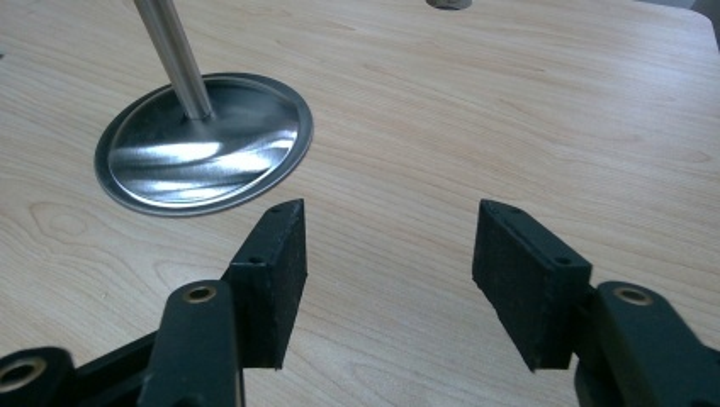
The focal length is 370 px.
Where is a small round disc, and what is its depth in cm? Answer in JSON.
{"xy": [184, 167], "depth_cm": 23.2}
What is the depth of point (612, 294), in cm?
6.7
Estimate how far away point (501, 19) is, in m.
0.363
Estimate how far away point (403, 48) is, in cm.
33.1
